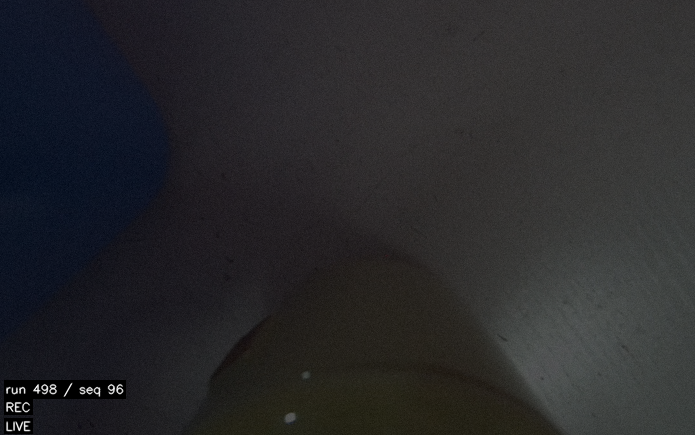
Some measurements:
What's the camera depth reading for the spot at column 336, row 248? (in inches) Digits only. 6.1
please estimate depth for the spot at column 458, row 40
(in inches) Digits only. 5.6
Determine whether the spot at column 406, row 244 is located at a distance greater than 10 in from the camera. No.
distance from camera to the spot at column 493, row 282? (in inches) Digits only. 5.8
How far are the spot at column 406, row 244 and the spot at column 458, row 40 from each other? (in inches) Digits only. 2.6
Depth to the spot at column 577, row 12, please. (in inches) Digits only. 5.4
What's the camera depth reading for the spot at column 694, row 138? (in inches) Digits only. 5.3
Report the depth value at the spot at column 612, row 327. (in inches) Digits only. 5.6
